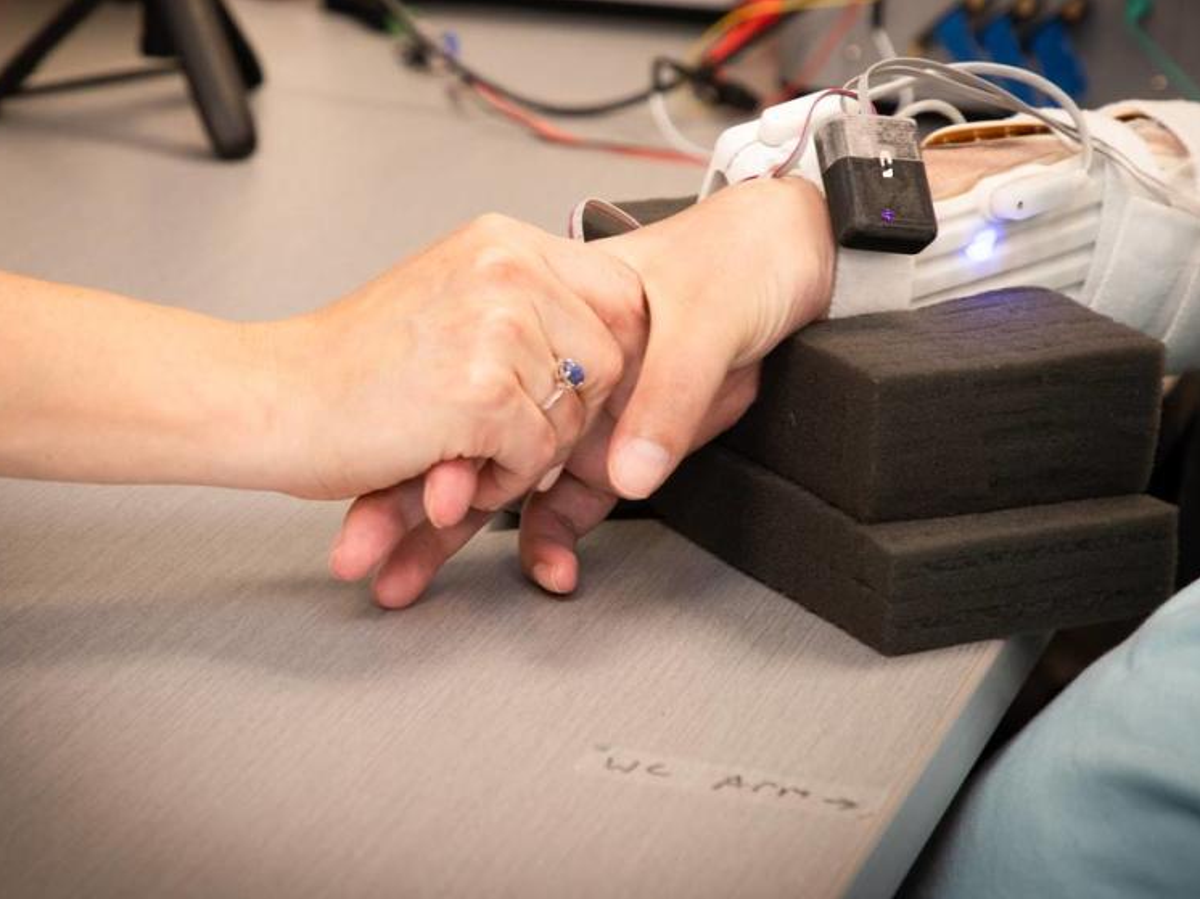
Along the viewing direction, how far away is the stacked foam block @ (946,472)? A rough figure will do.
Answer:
approximately 37 inches
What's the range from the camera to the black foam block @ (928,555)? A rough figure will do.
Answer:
approximately 36 inches
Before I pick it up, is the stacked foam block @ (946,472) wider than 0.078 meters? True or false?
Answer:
true
